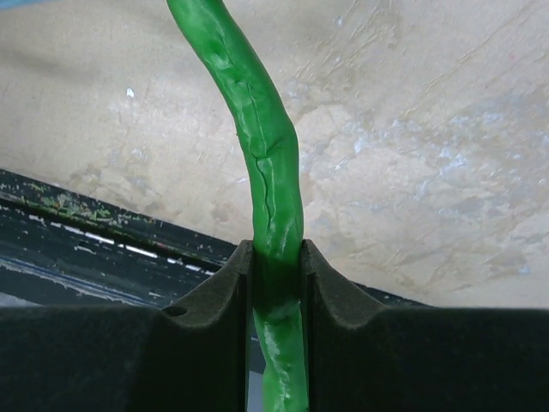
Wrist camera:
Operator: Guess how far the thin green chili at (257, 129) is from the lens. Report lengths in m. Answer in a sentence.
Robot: The range from the camera to the thin green chili at (257, 129) is 0.120 metres.
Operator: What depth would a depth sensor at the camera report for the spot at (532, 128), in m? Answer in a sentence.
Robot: In camera coordinates, the spot at (532, 128) has a depth of 0.207 metres.
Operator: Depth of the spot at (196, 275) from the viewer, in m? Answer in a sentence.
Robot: The distance between the lens and the spot at (196, 275) is 0.301 metres.
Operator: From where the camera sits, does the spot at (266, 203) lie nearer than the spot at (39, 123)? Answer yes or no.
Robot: Yes
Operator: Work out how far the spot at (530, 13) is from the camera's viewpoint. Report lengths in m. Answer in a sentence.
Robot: The distance between the lens and the spot at (530, 13) is 0.179 metres.
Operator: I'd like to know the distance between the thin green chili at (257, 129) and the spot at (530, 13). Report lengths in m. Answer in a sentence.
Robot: A string stretched from the thin green chili at (257, 129) to the spot at (530, 13) would measure 0.172 metres.
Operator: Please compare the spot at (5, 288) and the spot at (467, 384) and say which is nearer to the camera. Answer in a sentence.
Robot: Depth-wise, of the spot at (5, 288) and the spot at (467, 384), the nearer is the spot at (467, 384).
